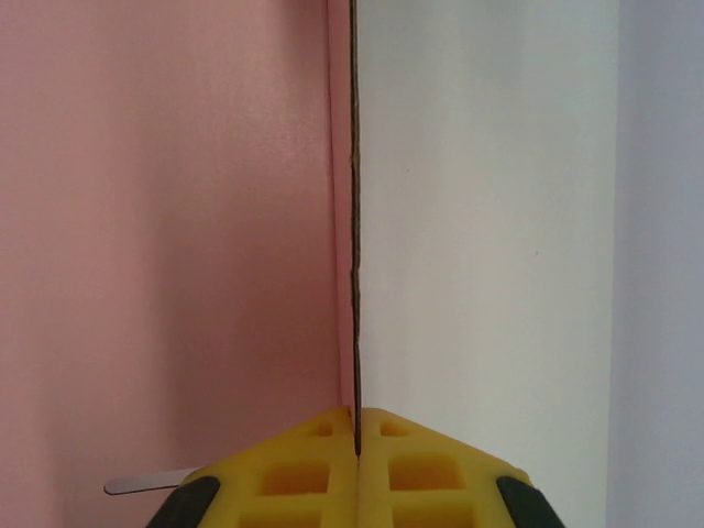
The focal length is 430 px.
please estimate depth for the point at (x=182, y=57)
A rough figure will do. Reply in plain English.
Its depth is about 133 mm.
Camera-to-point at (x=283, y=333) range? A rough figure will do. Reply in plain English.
Roughly 158 mm from the viewpoint.
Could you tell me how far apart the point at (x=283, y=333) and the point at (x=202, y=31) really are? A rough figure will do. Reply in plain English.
They're about 105 mm apart.
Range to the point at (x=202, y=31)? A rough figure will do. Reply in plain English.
Estimated at 137 mm.
